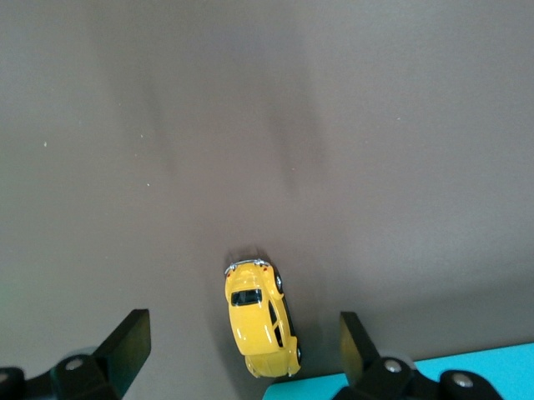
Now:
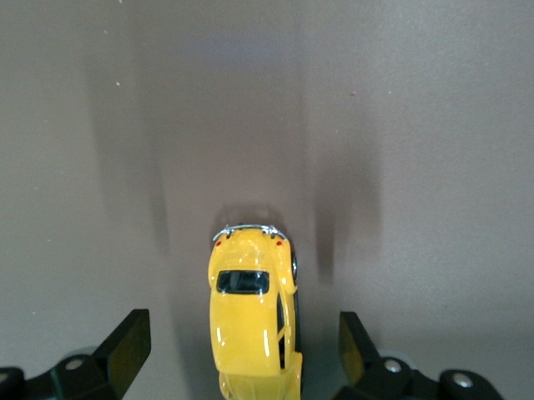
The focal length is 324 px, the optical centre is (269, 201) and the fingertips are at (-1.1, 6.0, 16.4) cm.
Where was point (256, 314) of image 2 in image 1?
[258, 316]
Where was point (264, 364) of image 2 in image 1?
[269, 346]
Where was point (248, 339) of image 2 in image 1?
[256, 333]
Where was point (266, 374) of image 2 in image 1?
[270, 351]
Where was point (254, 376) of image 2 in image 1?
[264, 353]
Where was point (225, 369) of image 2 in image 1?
[247, 353]
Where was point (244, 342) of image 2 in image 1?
[254, 335]
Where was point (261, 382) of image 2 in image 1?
[270, 358]
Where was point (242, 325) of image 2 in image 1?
[251, 324]
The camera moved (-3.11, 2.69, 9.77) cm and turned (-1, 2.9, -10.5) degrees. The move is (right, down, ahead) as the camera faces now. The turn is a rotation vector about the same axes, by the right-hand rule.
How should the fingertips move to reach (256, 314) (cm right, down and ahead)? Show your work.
Same point in image 1: (258, 316)
Lens distortion: small
Without the rotation = (258, 316) rotated by (1, -2.9, 10.5) degrees = (221, 305)
Disparity in x = 221 - 256 = -35 px
Pixels from centre = 221 - 269 = -48 px
Depth = (focal length * move right - pixels from centre * move ahead) / disparity = (324 * (-3.11) - (-48) * 9.77) / (-35) = (-1007.64 - (-468.96)) / (-35) = -538.68 / (-35) = 15.4 cm
Right of the camera = (x - centre x) * depth / focal length = (256 - 269) * 15.4 / 324 = -0.6 cm
Down from the camera = (y - centre y) * depth / focal length = (314 - 201) * 15.4 / 324 = 5.4 cm
Offset = (right, down, depth) - fingertips = (-0.6, 5.4, 15.4) - (-1.1, 6.0, 16.4) = (0.5, -0.6, -1.0) cm
If I closed now, would that point be between the fingertips? yes
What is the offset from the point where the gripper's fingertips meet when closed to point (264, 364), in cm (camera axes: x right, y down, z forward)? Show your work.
Same point in image 1: (269, 346)
Lens distortion: small
Without the rotation = (269, 346) rotated by (1, -2.9, 10.5) degrees = (227, 336)
Disparity in x = 227 - 264 = -37 px
Pixels from centre = 227 - 269 = -42 px
Depth = (focal length * move right - pixels from centre * move ahead) / disparity = (324 * (-3.11) - (-42) * 9.77) / (-37) = (-1007.64 - (-410.34)) / (-37) = -597.3 / (-37) = 16.1 cm
Right of the camera = (x - centre x) * depth / focal length = (264 - 269) * 16.1 / 324 = -0.2 cm
Down from the camera = (y - centre y) * depth / focal length = (364 - 201) * 16.1 / 324 = 8.1 cm
Offset = (right, down, depth) - fingertips = (-0.2, 8.1, 16.1) - (-1.1, 6.0, 16.4) = (0.9, 2.1, -0.3) cm
If I closed now, would that point be between the fingertips? no
